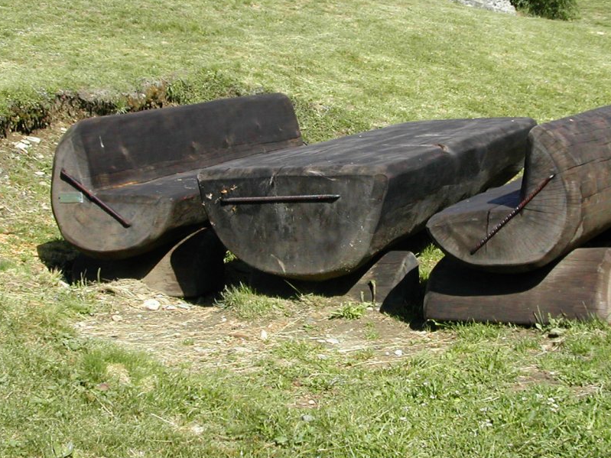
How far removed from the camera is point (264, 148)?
7864 millimetres

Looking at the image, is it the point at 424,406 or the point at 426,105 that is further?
the point at 426,105

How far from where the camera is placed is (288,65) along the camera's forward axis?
12.7 metres

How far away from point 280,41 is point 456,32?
3.84 meters

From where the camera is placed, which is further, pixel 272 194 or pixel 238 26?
pixel 238 26

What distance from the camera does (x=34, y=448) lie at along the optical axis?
372 centimetres

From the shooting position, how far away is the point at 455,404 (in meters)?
4.04

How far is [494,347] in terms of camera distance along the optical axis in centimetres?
464

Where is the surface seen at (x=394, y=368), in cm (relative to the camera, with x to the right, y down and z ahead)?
(45, 69, 457)

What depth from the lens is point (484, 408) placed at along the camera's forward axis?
396 cm

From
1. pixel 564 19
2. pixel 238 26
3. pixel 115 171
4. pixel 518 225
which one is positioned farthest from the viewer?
pixel 564 19

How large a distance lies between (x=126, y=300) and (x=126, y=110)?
423cm

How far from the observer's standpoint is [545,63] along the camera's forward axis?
15.1 meters

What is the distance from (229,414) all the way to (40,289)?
242cm

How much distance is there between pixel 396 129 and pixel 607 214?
9.61 feet

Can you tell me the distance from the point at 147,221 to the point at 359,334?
5.35 ft

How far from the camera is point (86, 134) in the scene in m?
6.41

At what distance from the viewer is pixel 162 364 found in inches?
187

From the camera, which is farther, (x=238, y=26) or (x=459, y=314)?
(x=238, y=26)

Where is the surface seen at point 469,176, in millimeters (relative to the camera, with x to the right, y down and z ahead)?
(1144, -369, 6373)

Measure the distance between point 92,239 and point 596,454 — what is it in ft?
12.1

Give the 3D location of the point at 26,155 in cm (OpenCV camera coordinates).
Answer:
(-262, -69, 868)

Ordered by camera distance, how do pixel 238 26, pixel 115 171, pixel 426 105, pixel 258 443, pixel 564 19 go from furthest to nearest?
pixel 564 19 → pixel 238 26 → pixel 426 105 → pixel 115 171 → pixel 258 443
